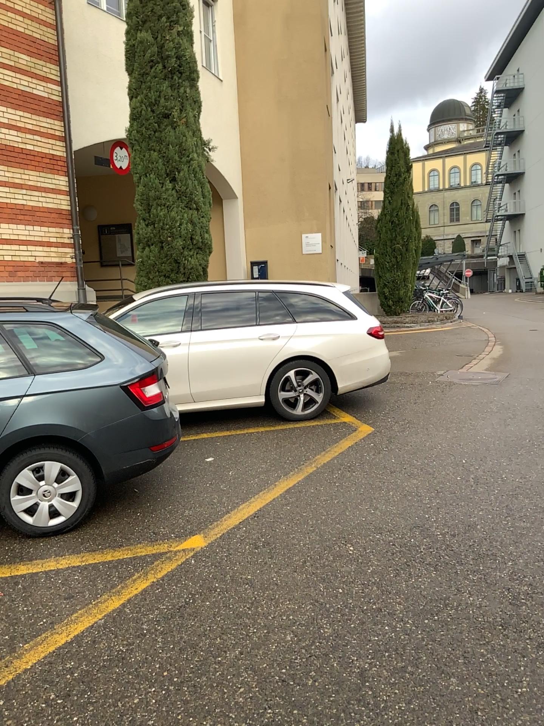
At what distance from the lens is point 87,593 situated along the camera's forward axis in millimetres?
3105

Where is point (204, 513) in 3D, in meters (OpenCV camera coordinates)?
(-0.45, 1.06, 4.05)

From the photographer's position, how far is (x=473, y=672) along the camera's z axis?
2.41 meters

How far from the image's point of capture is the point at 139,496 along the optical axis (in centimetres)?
441

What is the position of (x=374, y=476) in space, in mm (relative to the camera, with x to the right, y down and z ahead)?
(780, 916, 4555)

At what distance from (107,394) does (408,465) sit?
7.79 ft

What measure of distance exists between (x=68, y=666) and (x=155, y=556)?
0.97 meters

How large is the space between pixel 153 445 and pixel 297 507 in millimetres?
1069

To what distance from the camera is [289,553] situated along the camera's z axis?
345 centimetres

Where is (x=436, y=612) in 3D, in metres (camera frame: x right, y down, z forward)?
(0.77, 1.20, 2.81)

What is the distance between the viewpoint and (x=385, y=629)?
106 inches

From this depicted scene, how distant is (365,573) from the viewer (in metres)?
3.19

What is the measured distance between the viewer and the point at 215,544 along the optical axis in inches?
141

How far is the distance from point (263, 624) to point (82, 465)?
5.37ft

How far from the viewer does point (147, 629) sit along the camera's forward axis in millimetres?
2777

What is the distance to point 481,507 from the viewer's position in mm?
3951

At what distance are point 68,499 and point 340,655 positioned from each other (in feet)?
6.71
